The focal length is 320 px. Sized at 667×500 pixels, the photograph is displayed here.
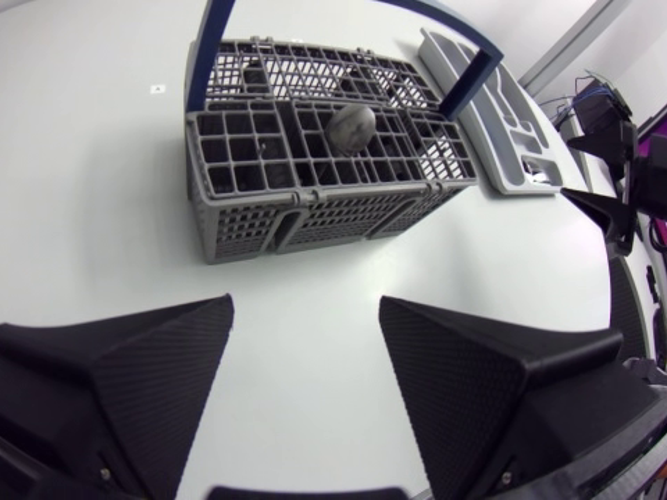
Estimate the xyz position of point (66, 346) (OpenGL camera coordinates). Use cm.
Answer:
(-5.1, -2.0, -4.3)

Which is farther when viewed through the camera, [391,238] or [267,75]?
[391,238]

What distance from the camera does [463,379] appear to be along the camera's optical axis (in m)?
0.066

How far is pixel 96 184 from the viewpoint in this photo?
9.13 inches

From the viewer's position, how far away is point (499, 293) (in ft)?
1.248

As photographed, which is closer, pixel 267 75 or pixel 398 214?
pixel 267 75

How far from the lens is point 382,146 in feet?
0.684

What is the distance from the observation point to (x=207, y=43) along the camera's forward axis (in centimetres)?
12.1

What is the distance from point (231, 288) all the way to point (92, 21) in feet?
1.572

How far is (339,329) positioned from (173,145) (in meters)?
0.245

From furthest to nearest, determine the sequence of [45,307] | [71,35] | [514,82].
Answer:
[514,82] > [71,35] > [45,307]

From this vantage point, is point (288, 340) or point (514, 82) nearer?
point (288, 340)

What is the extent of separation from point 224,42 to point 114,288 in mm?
219

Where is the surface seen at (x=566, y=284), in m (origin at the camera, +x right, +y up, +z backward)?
(0.435, -0.072, -0.468)

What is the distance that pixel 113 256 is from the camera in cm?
22.2

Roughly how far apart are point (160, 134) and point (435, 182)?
0.269 m

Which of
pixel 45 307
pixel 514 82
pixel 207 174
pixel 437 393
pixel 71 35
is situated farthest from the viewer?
pixel 514 82

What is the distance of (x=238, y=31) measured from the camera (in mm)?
372

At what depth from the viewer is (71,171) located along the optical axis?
0.733 feet

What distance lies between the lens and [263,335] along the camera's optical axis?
0.254 metres

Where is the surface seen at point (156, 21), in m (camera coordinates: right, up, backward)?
(-0.260, 0.341, -0.323)

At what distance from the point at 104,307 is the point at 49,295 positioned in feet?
0.192

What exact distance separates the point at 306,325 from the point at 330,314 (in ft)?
0.082
